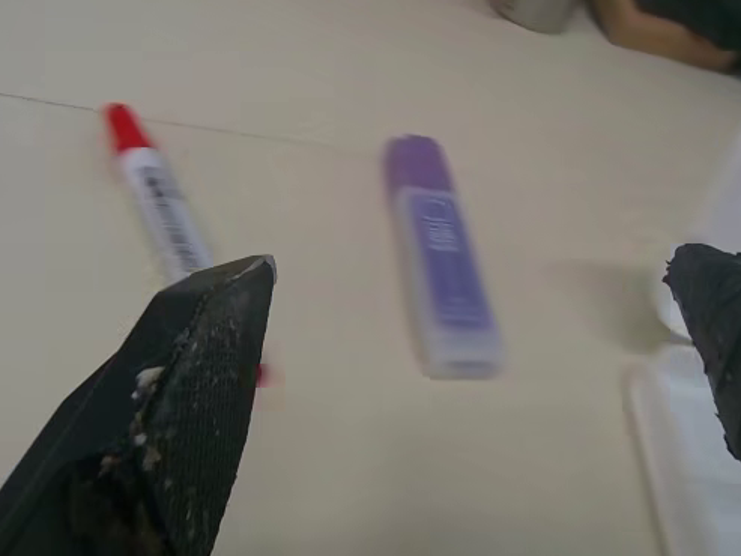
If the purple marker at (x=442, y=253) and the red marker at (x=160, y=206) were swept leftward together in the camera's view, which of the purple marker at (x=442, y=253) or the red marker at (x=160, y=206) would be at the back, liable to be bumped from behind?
the purple marker

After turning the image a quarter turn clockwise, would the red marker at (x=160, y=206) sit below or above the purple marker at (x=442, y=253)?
above

